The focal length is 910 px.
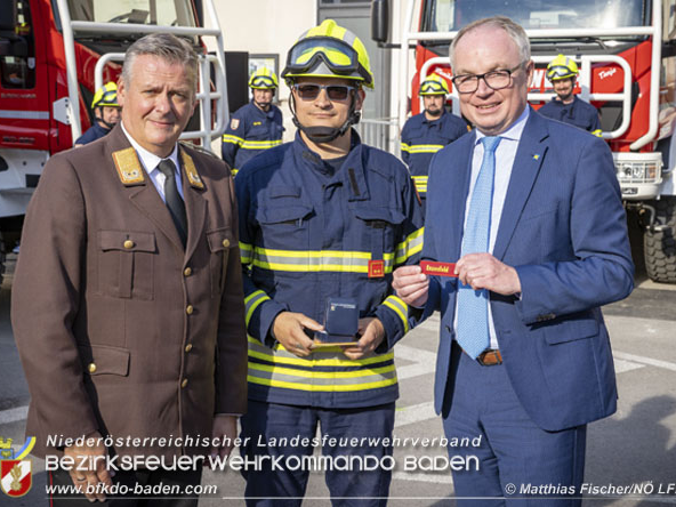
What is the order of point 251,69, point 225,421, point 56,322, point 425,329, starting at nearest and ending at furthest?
1. point 56,322
2. point 225,421
3. point 425,329
4. point 251,69

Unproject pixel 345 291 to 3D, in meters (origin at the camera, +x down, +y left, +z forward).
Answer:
(0.12, -0.02, 2.93)

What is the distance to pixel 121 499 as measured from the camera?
2481 mm

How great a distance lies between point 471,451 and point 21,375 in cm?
438

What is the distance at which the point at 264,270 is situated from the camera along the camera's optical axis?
299 cm

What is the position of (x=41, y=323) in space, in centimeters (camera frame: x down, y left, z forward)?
(18, 76, 233)

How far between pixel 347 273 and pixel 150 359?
0.75m

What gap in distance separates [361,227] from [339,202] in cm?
11

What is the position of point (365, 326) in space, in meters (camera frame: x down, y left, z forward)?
(0.23, -0.09, 2.86)

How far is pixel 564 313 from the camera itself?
2.52m

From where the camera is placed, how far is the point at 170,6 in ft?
27.7

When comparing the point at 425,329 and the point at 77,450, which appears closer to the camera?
the point at 77,450

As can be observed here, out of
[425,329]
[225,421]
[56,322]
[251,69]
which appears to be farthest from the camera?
[251,69]

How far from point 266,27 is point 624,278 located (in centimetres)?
1742

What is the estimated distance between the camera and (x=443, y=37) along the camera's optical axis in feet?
28.9

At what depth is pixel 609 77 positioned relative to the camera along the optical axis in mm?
8459

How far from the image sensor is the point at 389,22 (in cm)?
929

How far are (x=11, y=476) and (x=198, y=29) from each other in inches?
197

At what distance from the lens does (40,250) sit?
7.68 ft

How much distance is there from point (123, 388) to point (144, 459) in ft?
0.68

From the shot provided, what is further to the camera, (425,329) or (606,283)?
(425,329)

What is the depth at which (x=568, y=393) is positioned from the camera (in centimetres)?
257

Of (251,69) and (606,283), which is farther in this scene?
(251,69)
